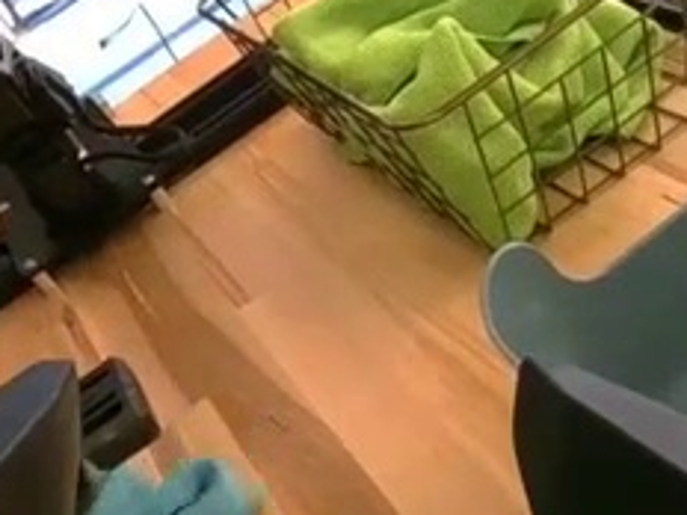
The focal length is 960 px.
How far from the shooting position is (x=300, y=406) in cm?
51.8

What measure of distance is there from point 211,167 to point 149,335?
171mm

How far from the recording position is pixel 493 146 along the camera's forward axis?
1.616ft

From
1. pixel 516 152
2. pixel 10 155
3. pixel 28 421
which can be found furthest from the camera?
pixel 10 155

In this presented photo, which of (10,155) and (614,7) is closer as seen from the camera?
(614,7)

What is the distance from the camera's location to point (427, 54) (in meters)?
0.51

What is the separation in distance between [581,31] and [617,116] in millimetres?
53

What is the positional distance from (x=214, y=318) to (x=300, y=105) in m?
0.18

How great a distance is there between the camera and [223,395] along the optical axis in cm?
54.8

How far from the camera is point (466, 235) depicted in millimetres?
560

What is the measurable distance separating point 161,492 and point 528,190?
9.63 inches

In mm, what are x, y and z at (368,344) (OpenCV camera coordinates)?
(12, 47, 531)

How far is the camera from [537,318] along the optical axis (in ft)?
1.23

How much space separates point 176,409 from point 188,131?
0.935 feet

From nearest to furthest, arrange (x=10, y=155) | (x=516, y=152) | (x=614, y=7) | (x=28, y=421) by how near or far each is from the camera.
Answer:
(x=28, y=421) → (x=516, y=152) → (x=614, y=7) → (x=10, y=155)

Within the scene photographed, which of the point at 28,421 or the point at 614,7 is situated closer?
the point at 28,421

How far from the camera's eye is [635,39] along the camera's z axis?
1.906 ft

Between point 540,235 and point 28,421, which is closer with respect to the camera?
point 28,421

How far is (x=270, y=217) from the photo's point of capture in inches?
25.68

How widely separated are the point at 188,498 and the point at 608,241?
0.822 ft

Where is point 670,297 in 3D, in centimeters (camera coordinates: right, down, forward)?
(13.3, 1.6, 41.6)

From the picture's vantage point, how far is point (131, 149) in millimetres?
720

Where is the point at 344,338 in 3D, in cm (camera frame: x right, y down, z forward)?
(-0.1, 4.5, 54.2)
